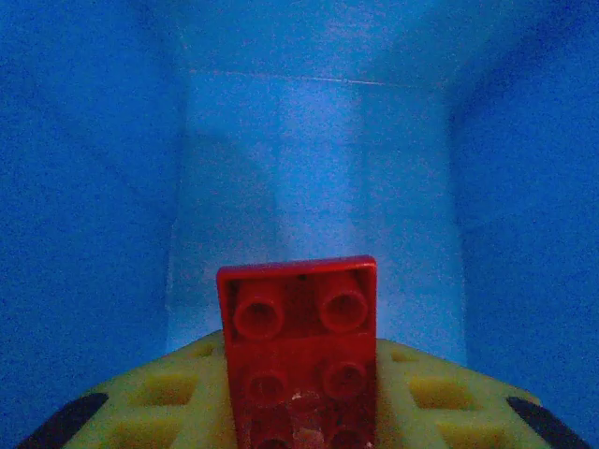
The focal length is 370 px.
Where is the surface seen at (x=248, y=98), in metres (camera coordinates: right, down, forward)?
(-0.024, -0.059, 0.170)

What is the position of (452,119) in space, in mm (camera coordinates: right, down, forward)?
(74, -50, 175)

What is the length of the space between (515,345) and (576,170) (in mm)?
63

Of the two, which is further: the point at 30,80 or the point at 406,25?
the point at 406,25

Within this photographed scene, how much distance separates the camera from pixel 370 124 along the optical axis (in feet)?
0.568

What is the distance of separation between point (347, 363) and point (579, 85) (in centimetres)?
10.5

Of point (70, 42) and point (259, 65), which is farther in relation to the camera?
point (259, 65)

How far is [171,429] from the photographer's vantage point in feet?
0.186

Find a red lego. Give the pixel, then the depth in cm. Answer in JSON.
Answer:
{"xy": [299, 351], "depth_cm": 7.4}

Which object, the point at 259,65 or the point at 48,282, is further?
the point at 259,65

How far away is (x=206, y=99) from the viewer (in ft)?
0.551

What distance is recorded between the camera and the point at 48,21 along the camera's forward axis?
6.5 centimetres

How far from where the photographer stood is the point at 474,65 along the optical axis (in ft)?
0.507

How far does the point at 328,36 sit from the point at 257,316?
0.123m

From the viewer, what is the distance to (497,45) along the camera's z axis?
0.463 feet

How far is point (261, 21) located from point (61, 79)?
94mm

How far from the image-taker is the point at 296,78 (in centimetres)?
17.3

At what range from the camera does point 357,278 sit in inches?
2.95
